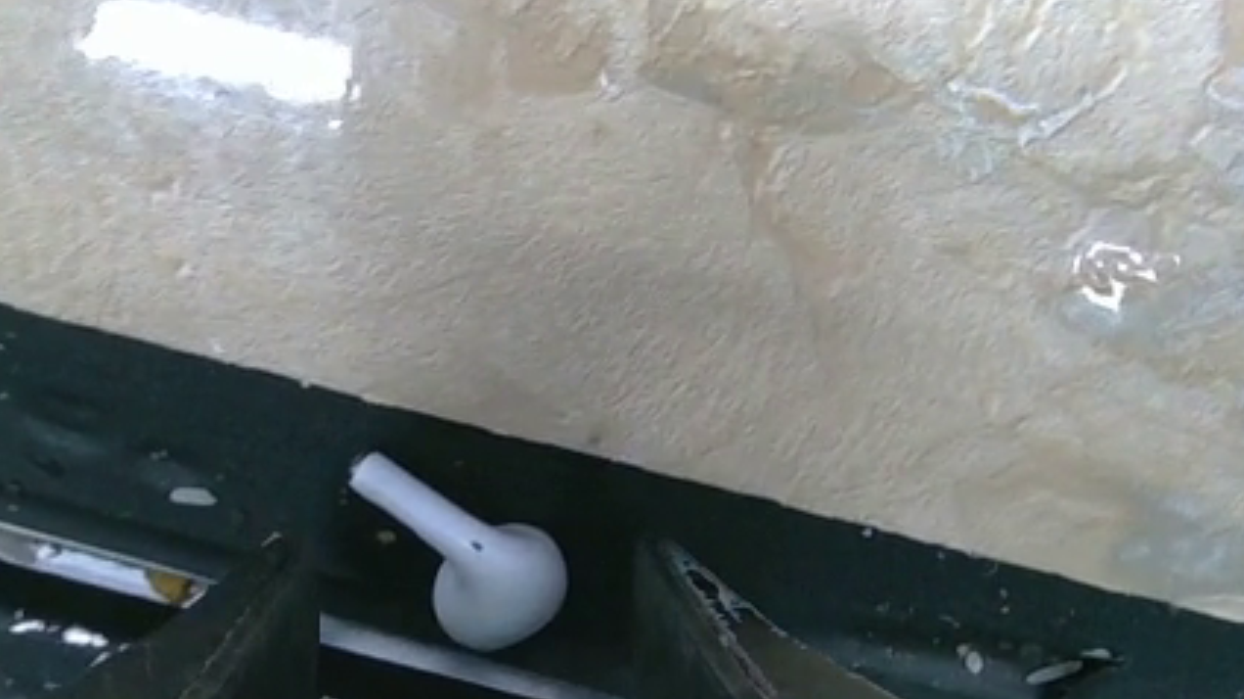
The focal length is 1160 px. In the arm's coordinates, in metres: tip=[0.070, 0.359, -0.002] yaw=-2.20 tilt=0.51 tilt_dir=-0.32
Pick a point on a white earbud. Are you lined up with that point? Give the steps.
White earbud: at (503, 571)
Going straight down, the gripper lands at: (472, 564)
Gap right in the image: about 0.005 m
Gap up in the image: about 0.005 m
Image right, in the arm's axes = (cos(yaw), sin(yaw)) = (cos(-2.20), sin(-2.20)) = (-0.589, -0.808)
Image up, in the arm's axes = (-sin(yaw), cos(yaw)) = (0.808, -0.589)
Move = gap right * image right + gap up * image up = 0.005 * (-0.589, -0.808) + 0.005 * (0.808, -0.589) = (0.001, -0.007) m
New position = tip + move = (0.070, 0.359) + (0.001, -0.007) = (0.071, 0.352) m
Distance to move = sqrt(0.001^2 + (-0.007)^2) = 0.007 m
Lined up (within 0.02 m)? 0.007 < 0.02, so yes
